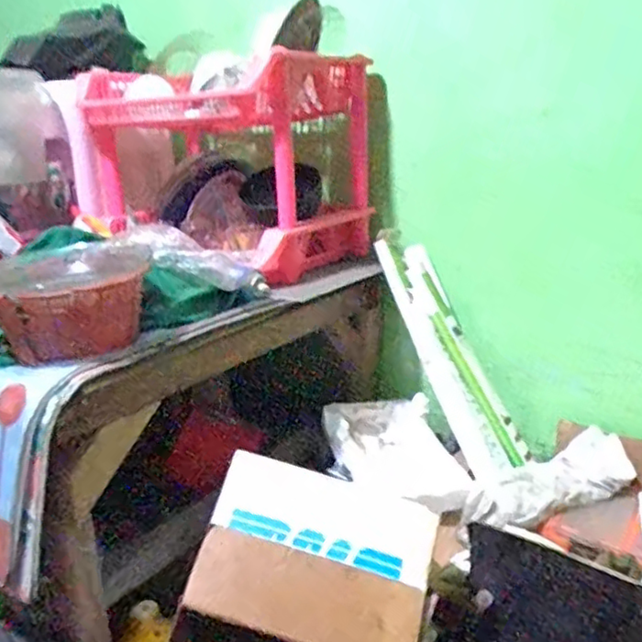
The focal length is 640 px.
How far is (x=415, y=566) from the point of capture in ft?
2.47

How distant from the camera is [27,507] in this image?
0.69m

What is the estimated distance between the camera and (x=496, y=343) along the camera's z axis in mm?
1145

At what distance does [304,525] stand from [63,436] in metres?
0.30

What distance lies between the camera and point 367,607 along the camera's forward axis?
732mm

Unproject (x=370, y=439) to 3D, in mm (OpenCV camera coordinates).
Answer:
(89, 211, 1127)

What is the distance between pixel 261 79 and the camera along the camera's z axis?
91.9 centimetres

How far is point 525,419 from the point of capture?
1167 millimetres

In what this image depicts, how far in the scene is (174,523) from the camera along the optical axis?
93.7 centimetres

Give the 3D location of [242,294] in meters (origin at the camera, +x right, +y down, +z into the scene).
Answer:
(-0.114, -0.038, 0.924)

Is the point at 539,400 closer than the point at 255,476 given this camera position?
No

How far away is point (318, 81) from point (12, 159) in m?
0.59

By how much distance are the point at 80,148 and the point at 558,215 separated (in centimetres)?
84.1

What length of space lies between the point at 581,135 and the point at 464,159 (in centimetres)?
19.2

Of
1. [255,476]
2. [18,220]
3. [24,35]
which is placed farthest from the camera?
[18,220]

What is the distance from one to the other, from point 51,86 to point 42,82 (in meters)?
0.02

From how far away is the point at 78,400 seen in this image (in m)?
0.70

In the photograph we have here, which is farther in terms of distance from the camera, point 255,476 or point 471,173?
point 471,173

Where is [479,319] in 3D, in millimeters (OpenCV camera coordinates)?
(287, -2, 1152)

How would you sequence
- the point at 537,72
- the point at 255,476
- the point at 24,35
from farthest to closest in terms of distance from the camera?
the point at 24,35
the point at 537,72
the point at 255,476

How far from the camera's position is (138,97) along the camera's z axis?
1074mm

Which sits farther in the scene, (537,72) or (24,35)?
(24,35)

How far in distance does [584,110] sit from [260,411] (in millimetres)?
704
